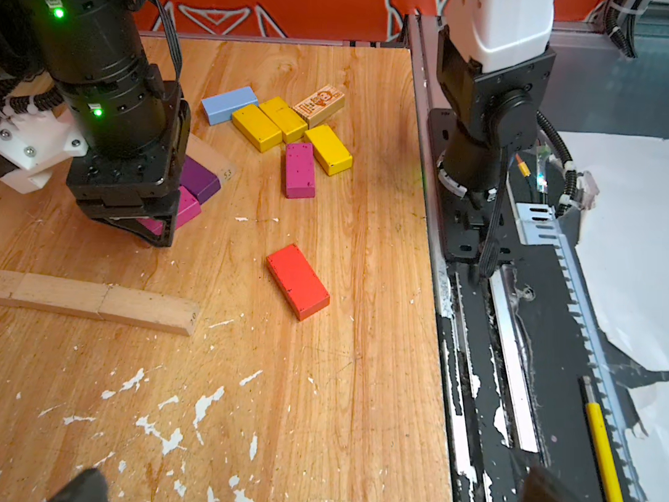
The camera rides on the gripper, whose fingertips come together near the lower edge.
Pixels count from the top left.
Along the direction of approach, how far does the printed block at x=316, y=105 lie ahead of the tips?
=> 438mm more.
